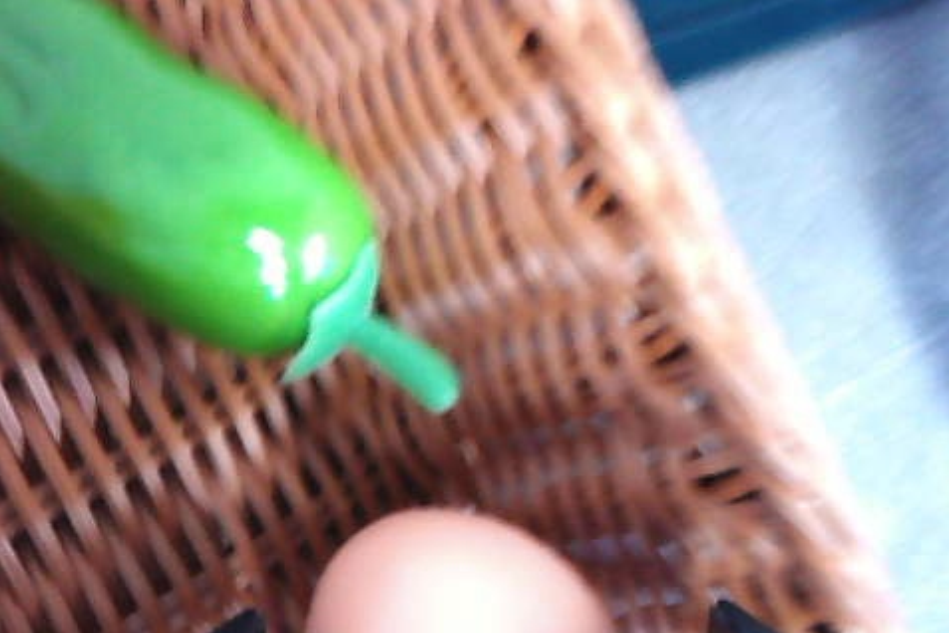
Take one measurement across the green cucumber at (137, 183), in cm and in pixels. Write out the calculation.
Physical span ≈ 3.0 cm
Endpoints: (80, 273), (208, 74)
Apparent span = √((208 - 80)² + (273 - 74)²) = 237 px
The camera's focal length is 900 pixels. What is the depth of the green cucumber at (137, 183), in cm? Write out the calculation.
Distance from the camera = focal length × physical span / apparent span = 900 × 3.0 / 237 = 11.4 cm
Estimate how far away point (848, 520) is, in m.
0.12
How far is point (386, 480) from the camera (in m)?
0.15
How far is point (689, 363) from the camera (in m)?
0.12
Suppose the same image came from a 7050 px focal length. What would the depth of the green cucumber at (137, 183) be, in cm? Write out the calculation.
Distance from the camera = focal length × physical span / apparent span = 7050 × 3.0 / 237 = 89.2 cm
